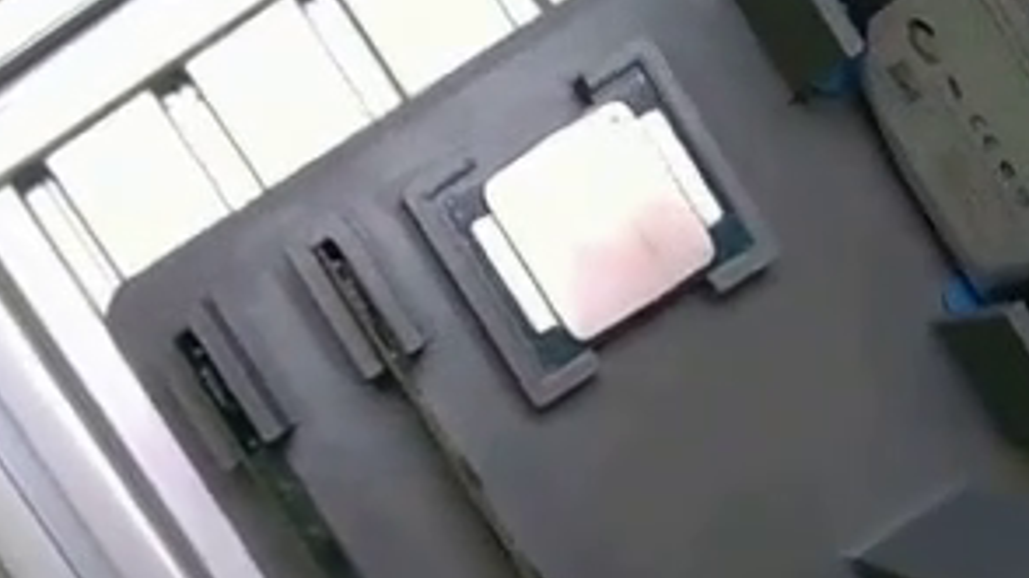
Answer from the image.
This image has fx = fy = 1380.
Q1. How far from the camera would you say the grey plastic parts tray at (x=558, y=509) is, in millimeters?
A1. 318 millimeters

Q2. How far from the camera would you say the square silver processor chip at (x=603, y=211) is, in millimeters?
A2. 302 millimeters

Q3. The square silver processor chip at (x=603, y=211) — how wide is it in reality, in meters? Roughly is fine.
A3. 0.05 meters

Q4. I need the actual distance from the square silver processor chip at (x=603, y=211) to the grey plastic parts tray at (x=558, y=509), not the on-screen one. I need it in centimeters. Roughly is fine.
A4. 7 centimeters

